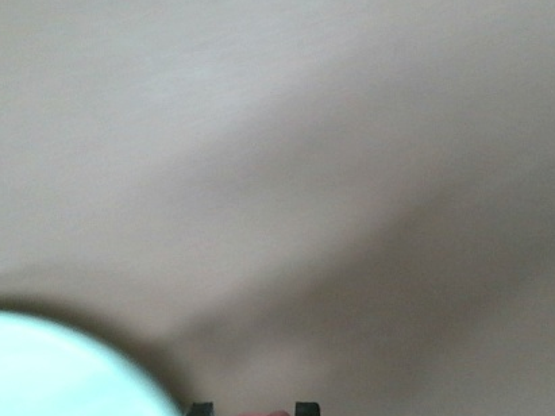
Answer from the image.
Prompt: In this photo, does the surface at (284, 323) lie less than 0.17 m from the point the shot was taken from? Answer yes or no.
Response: No.

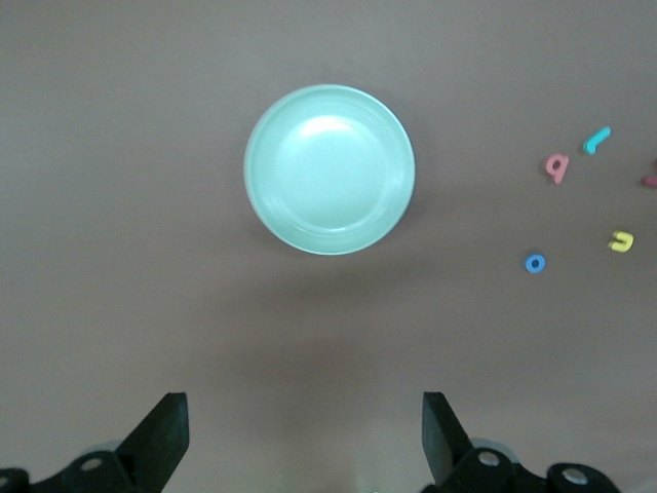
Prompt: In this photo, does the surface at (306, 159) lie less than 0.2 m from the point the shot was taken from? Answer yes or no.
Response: No.

